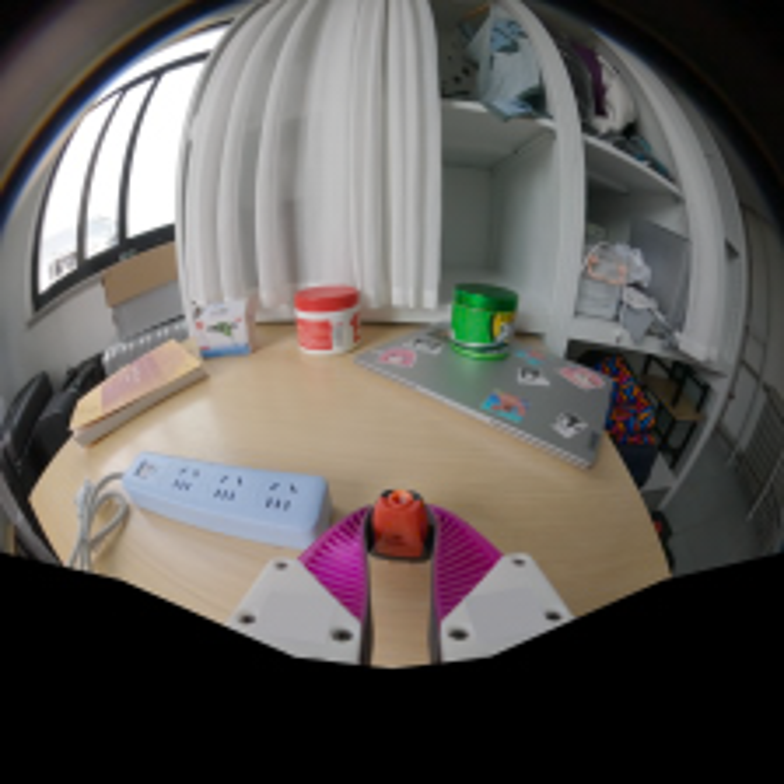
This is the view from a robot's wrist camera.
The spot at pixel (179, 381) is 0.016 m above the work surface.
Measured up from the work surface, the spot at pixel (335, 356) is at 0.000 m.
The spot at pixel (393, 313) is 0.031 m above the work surface.
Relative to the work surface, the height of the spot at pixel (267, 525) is 0.028 m.
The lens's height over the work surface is 0.184 m.
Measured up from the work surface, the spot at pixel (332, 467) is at 0.000 m.
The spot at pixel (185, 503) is 0.030 m above the work surface.
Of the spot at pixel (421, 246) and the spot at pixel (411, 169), the spot at pixel (421, 246) is lower.
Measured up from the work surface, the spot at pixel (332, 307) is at 0.074 m.
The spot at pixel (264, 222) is 0.209 m above the work surface.
